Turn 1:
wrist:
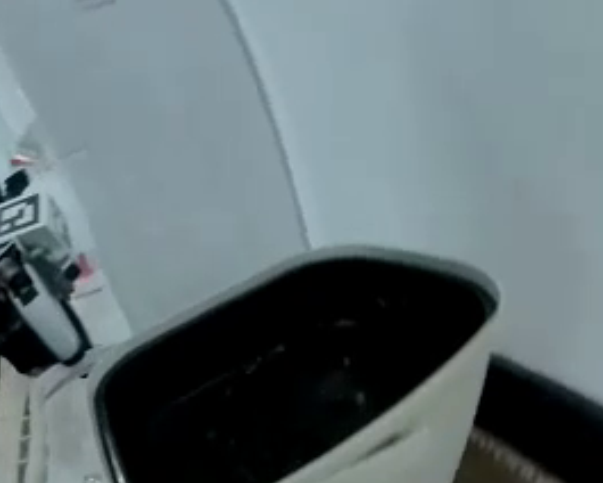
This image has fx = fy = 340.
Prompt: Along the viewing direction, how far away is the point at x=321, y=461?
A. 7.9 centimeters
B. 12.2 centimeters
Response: B

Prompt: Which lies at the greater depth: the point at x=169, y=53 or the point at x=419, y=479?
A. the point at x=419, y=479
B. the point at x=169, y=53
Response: B

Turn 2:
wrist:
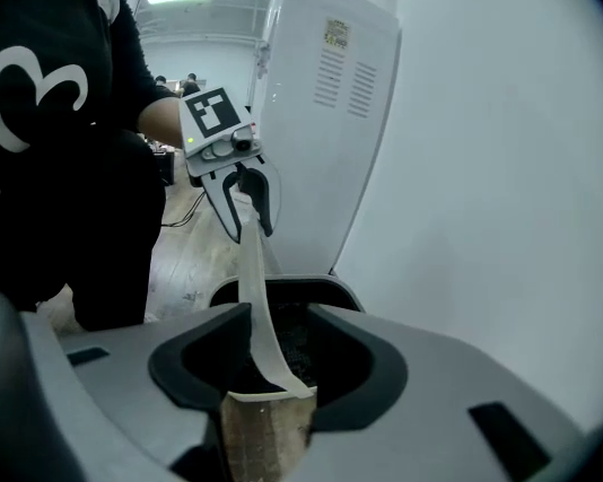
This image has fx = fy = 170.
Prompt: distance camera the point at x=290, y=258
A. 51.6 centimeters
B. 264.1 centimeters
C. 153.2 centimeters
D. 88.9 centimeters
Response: A

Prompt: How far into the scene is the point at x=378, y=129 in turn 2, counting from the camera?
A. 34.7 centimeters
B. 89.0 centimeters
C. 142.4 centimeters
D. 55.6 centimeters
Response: A

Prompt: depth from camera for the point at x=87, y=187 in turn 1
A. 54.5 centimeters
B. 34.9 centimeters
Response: B

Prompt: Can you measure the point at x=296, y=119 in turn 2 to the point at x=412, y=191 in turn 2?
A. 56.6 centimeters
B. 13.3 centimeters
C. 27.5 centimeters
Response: C

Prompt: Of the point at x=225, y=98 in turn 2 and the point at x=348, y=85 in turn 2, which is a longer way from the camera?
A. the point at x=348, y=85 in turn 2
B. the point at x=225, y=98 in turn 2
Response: A

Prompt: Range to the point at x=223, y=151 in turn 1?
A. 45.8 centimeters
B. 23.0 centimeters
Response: A

